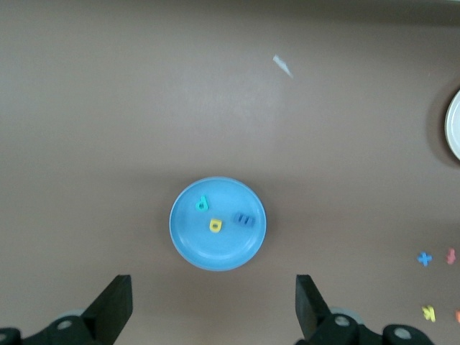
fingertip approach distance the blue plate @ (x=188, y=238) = 41.4 cm
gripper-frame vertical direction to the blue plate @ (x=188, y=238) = down
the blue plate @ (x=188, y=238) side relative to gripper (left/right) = left
